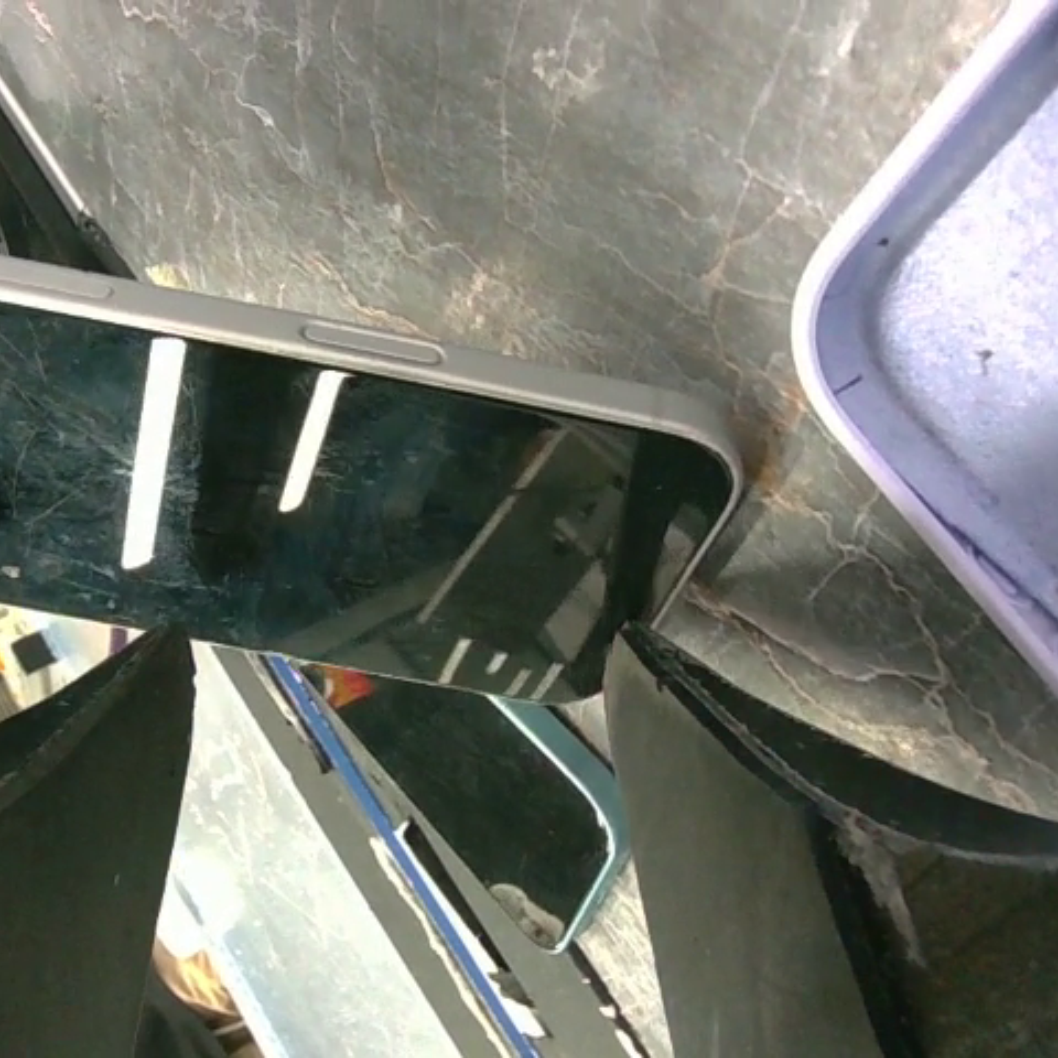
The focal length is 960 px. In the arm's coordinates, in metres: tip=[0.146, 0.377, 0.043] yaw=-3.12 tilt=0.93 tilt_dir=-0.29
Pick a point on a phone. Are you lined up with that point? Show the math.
Phone: at (358, 497)
Spot straight below the gripper: (399, 639)
Offset right in the picture ≈ -0.001 m
Offset up in the picture ≈ 0.029 m
Picture right, in the arm's axes = (cos(yaw), sin(yaw)) = (cos(-3.12), sin(-3.12)) = (-1.000, -0.022)
Picture up, in the arm's axes = (-sin(yaw), cos(yaw)) = (0.022, -1.000)
Move = offset right * picture right + offset up * picture up = -0.001 * (-1.000, -0.022) + 0.029 * (0.022, -1.000) = (0.002, -0.029) m
Target = tip + move = (0.146, 0.377) + (0.002, -0.029) = (0.148, 0.348) m
Length of the move = sqrt(0.002^2 + (-0.029)^2) = 0.029 m
Lined up (within 0.02 m)? 0.029 >= 0.02, so no
